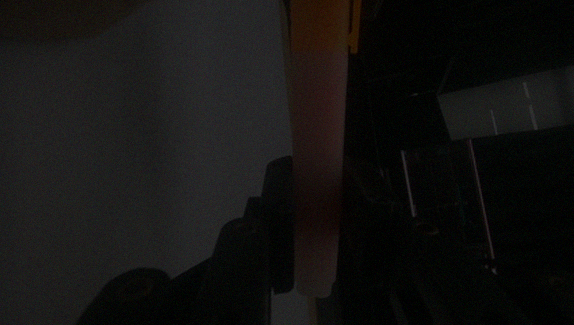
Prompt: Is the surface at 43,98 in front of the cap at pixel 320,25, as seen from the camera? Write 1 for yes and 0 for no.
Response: 0

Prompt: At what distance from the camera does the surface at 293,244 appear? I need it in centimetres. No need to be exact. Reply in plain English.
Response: The surface at 293,244 appears at a camera distance of 8 centimeters.

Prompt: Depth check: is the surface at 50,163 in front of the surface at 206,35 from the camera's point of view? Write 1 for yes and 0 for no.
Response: 1

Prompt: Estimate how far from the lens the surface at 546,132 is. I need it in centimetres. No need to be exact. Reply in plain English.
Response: The camera is separated from the surface at 546,132 by 190 centimeters.

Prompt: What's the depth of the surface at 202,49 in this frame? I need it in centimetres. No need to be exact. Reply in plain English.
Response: In this image, the depth of the surface at 202,49 is roughly 26 centimeters.

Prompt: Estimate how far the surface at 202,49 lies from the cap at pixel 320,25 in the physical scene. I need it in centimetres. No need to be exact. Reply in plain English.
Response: The real-world distance between the cap at pixel 320,25 and the surface at 202,49 is approximately 20 centimeters.

